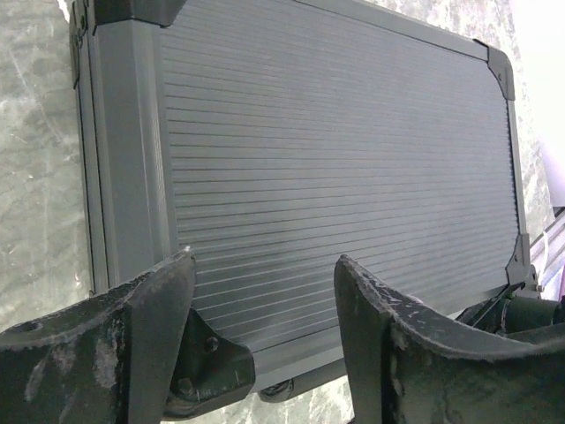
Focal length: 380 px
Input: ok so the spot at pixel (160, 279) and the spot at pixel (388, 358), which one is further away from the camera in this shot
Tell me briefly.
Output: The spot at pixel (160, 279).
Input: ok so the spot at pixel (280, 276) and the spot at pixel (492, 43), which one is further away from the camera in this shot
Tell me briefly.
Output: The spot at pixel (492, 43).
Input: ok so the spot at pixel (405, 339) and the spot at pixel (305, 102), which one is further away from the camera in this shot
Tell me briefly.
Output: The spot at pixel (305, 102).
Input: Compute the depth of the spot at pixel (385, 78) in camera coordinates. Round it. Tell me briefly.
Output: Close to 23 centimeters.
